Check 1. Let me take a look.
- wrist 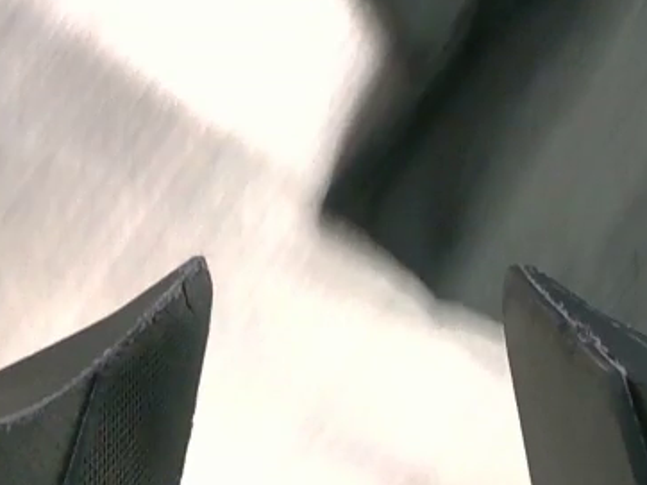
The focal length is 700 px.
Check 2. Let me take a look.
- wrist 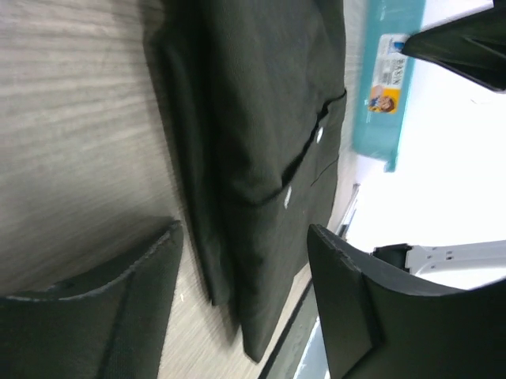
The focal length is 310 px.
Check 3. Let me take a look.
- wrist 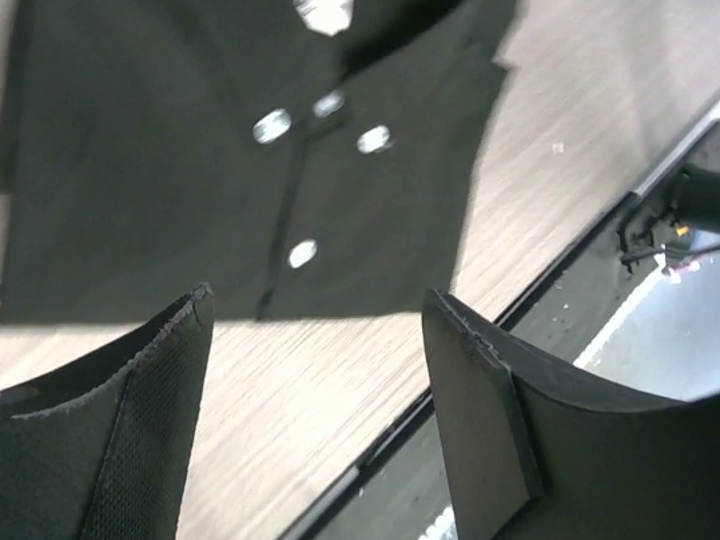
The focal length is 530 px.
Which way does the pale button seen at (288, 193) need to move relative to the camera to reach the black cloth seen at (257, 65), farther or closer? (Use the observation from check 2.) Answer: Closer.
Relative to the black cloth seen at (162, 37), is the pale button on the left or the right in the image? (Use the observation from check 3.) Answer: Right.
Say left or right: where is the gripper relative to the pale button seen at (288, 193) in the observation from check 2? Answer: Left.
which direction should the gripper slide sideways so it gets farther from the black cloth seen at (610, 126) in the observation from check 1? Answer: Left.
